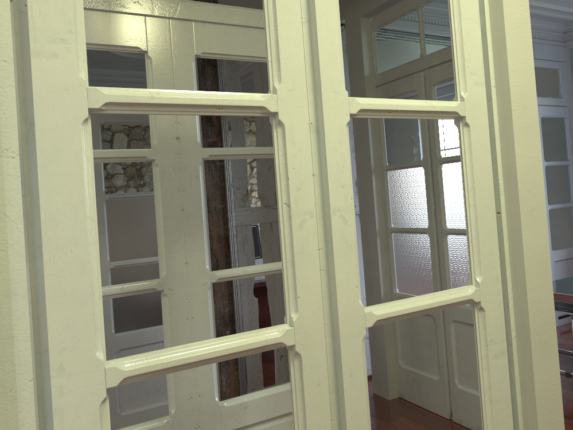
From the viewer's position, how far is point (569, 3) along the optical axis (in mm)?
4472

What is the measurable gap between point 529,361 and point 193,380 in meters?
1.06

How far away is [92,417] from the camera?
2.59 ft

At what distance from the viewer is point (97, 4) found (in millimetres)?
1592

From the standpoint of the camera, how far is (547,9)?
4.60m

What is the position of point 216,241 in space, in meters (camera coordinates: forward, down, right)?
(3.42, 0.18, -0.47)

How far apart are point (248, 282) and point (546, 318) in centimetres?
246

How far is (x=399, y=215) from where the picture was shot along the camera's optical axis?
11.4 ft

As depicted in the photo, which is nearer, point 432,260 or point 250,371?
point 432,260

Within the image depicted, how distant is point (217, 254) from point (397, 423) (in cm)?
155

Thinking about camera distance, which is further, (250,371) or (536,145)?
(250,371)

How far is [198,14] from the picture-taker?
5.77 ft

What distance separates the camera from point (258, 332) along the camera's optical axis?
942mm

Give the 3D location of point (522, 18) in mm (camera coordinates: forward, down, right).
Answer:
(1239, -487, 587)

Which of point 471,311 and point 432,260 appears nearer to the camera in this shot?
point 471,311

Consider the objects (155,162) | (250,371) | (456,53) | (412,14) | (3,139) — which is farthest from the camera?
(250,371)

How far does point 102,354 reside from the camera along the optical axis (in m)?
0.80

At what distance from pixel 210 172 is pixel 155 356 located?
2.62 meters

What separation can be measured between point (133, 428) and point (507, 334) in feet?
3.86

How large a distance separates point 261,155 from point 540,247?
3.30 feet

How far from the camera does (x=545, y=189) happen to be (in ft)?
16.4

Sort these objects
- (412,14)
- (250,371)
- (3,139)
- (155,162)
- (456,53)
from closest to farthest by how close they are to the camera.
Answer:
(3,139), (456,53), (155,162), (412,14), (250,371)

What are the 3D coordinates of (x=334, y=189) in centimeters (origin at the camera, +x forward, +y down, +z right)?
(101, -5, 9)
